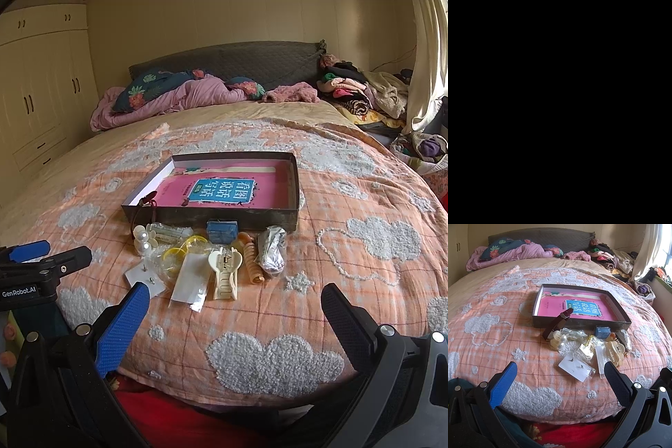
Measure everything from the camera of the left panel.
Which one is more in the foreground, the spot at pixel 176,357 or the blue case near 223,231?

the spot at pixel 176,357

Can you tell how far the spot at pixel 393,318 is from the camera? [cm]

17.6 cm

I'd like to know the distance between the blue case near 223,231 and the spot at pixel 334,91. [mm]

1712 mm

